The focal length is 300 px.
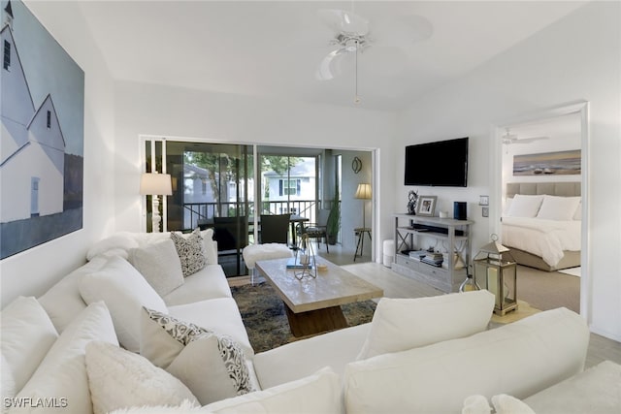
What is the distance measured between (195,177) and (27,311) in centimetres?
320

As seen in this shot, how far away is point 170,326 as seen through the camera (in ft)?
3.28

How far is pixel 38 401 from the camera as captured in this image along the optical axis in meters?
0.67

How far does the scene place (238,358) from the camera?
3.42 feet

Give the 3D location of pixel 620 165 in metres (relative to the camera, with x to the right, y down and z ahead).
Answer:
(2.59, -0.35, 2.51)

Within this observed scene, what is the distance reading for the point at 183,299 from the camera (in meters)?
2.25

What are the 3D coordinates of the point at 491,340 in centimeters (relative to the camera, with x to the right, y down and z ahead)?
(62, 46, 102)

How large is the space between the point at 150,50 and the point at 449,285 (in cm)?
433

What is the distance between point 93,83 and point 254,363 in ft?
9.15

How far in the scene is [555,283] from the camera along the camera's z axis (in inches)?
157

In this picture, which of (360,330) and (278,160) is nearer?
(360,330)

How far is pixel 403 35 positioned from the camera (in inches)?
79.0

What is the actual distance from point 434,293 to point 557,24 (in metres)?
3.10

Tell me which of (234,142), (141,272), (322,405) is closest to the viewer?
(322,405)

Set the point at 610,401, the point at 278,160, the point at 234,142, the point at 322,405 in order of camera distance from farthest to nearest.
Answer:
the point at 278,160
the point at 234,142
the point at 610,401
the point at 322,405

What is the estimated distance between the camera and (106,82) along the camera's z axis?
3166 millimetres

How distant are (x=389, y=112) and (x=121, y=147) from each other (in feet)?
13.2

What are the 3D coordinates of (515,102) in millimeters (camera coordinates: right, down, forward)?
(2296, -1173, 3357)

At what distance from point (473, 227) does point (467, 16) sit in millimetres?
2441

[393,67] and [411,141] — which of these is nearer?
[393,67]

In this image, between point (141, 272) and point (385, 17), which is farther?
point (385, 17)

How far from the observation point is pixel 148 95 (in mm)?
3674

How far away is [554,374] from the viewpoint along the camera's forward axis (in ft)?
3.45
